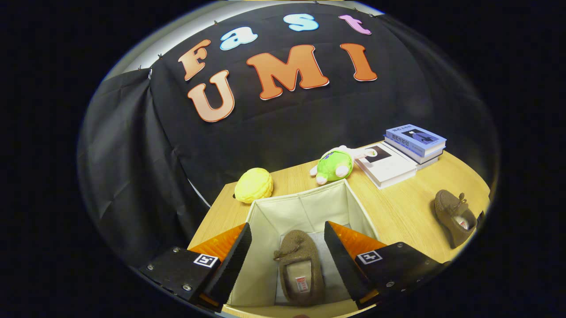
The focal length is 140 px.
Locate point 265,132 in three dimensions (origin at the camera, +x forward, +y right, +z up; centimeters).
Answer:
(73.6, -11.5, 19.6)

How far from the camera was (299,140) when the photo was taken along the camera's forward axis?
754 mm

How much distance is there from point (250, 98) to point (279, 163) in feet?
1.43

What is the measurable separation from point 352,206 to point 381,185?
0.23 meters

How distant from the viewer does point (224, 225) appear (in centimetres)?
46.9

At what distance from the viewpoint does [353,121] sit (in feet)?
2.26

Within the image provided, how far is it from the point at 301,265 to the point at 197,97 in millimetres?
968

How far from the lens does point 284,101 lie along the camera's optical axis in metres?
0.66

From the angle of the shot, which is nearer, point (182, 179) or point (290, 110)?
point (290, 110)

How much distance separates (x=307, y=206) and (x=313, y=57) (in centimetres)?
76.1

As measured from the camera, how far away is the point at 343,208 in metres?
0.28

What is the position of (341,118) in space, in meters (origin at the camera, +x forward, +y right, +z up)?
(0.684, 0.284, 0.280)

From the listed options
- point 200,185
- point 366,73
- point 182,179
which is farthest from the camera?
point 200,185

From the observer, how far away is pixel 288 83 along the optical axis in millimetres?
604

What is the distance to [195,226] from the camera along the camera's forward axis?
81.7 cm

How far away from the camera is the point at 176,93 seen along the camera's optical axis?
23.81 inches

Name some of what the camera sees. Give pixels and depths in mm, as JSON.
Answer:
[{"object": "counter", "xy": [398, 207], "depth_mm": 290}, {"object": "open storage box", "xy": [305, 205], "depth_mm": 273}, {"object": "yellow plush", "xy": [254, 185], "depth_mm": 525}]

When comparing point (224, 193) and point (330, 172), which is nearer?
point (330, 172)
